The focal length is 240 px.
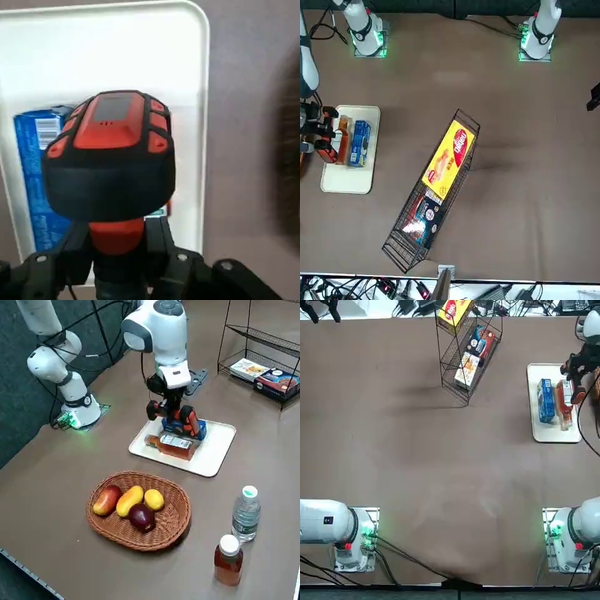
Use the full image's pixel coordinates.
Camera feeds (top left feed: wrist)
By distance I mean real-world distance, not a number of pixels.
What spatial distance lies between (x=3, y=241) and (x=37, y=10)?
320 mm

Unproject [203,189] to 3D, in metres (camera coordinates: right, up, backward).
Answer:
(0.070, -0.052, -0.323)

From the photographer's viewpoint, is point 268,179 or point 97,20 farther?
point 268,179

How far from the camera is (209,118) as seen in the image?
0.995ft

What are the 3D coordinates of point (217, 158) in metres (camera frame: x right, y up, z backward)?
(0.087, -0.011, -0.317)

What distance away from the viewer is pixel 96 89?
0.955ft

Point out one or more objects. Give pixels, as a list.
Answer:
- barcode scanner (112,127)

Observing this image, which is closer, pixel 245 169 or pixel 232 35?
pixel 232 35

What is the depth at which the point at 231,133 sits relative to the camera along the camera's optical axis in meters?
0.308

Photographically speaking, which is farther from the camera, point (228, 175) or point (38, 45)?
point (228, 175)

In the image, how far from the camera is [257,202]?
0.334m

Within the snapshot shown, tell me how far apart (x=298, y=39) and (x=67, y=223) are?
1.101 ft

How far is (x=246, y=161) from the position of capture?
1.044 ft

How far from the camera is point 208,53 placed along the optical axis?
28.3 centimetres

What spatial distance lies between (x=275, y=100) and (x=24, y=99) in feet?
1.011

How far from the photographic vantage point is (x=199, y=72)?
28.8 cm

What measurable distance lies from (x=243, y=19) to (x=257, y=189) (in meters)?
0.209

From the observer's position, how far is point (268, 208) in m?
0.337
